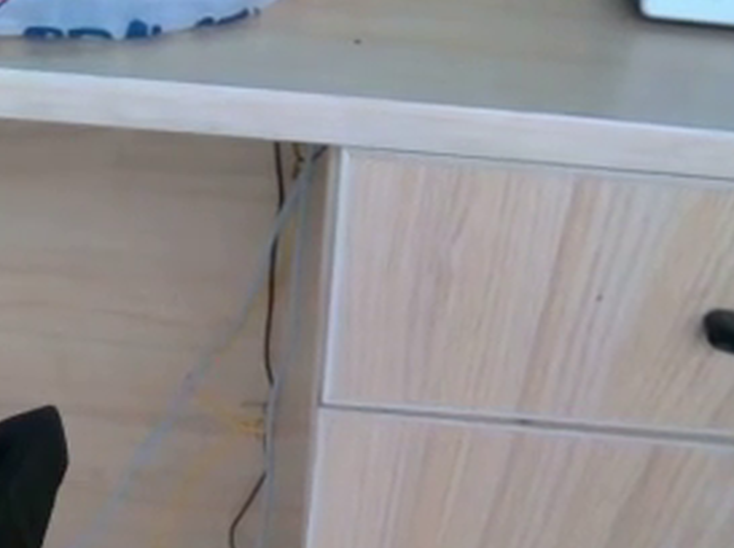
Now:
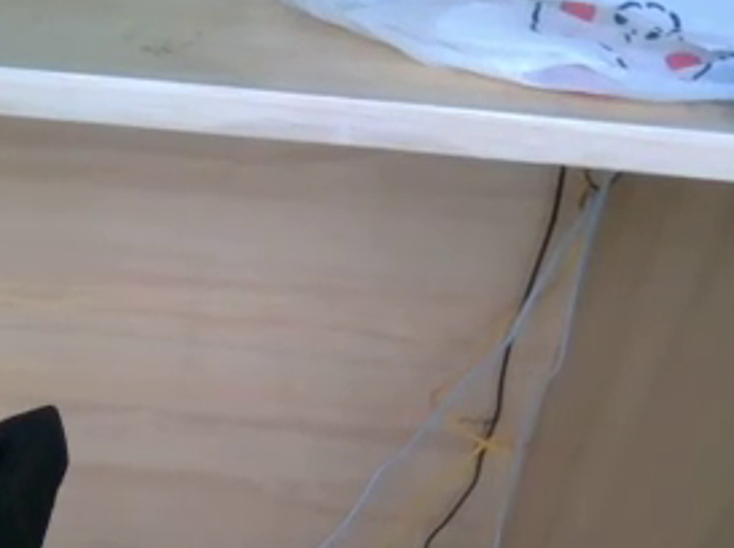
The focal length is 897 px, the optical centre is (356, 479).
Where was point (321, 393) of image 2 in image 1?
[97, 376]
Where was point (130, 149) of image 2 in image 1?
out of view
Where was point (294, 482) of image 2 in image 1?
[91, 468]
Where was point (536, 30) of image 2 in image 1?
out of view
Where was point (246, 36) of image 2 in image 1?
out of view
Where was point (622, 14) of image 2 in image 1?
out of view
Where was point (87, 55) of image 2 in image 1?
out of view
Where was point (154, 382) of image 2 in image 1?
out of view
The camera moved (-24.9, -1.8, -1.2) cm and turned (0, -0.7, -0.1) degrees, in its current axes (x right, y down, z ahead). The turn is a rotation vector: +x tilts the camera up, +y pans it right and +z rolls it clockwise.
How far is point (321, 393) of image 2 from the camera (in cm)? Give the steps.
In image 1: (97, 376)
Lens distortion: small
Corrected for the turn = (97, 376) rotated by (0, 0.7, 0.1) degrees = (109, 376)
Shift in x = 109 - 321 = -212 px
Pixels from centre = 109 - 356 = -247 px
Depth = (focal length * move right - pixels from centre * move ahead) / shift = (897 * (-24.9) - (-247) * (-1.2)) / (-212) = (-22335.3 - 296.4) / (-212) = -22631.7 / (-212) = 106.8 cm
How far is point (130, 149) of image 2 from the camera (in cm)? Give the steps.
In image 1: out of view, so can't triangulate
Depth ~ 85.2 cm
